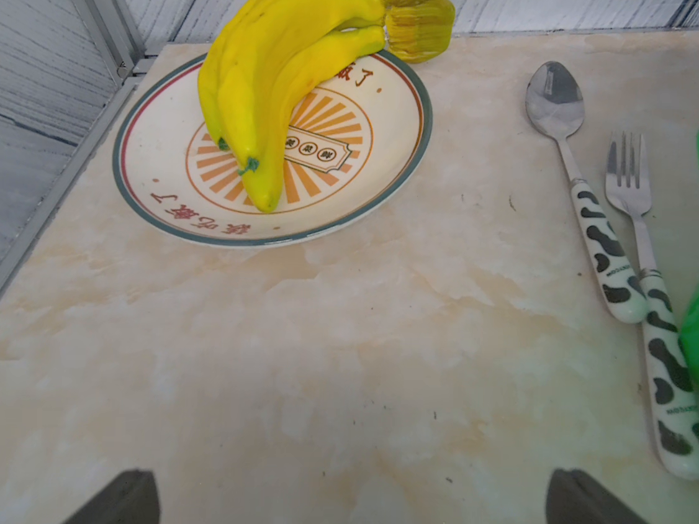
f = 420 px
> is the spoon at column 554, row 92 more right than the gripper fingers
Yes
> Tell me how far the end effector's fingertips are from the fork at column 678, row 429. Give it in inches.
About 5.6 in
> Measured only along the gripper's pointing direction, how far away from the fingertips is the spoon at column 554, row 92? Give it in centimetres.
About 21.7 cm
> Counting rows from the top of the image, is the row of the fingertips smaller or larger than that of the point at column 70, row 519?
Smaller
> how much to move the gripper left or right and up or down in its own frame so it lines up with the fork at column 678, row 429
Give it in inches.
Right: 5.0 in, then down: 1.6 in
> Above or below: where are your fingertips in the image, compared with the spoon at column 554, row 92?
Below
